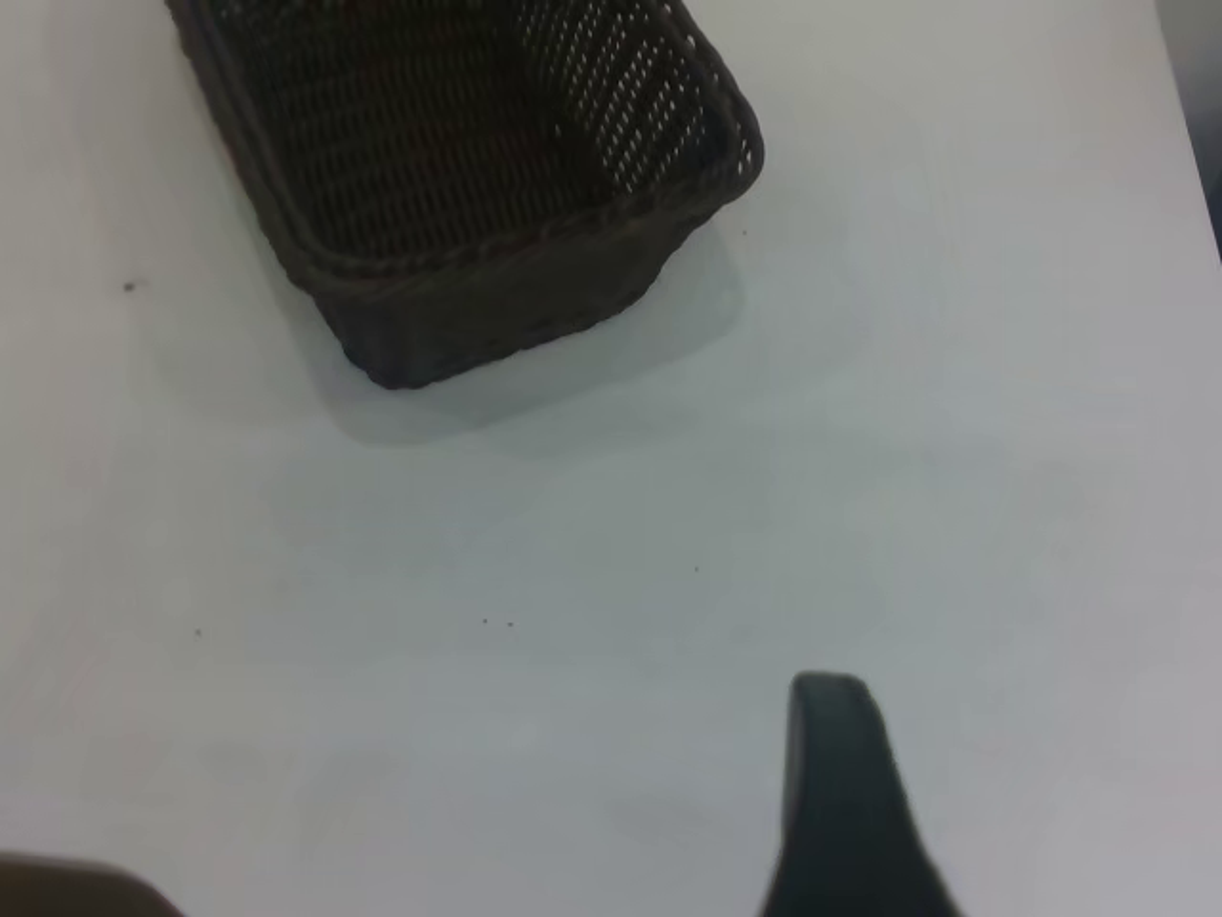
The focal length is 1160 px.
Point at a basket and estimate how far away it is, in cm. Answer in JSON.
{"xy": [478, 176], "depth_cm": 55.8}
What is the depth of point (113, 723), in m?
0.426
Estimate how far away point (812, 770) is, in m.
0.103
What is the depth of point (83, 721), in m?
0.425
